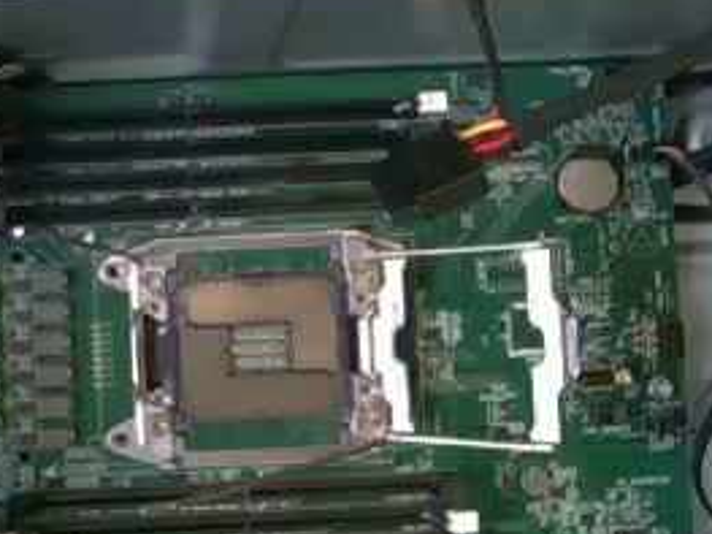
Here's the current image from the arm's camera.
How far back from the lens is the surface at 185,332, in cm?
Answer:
35.4 centimetres.
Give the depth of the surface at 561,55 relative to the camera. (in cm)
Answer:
35.7 centimetres.
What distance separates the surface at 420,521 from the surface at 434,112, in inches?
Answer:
5.3 inches.
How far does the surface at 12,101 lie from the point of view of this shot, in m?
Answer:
0.345 metres.
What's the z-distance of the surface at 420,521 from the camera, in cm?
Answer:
36.2 centimetres.
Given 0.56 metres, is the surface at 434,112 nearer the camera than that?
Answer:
Yes.
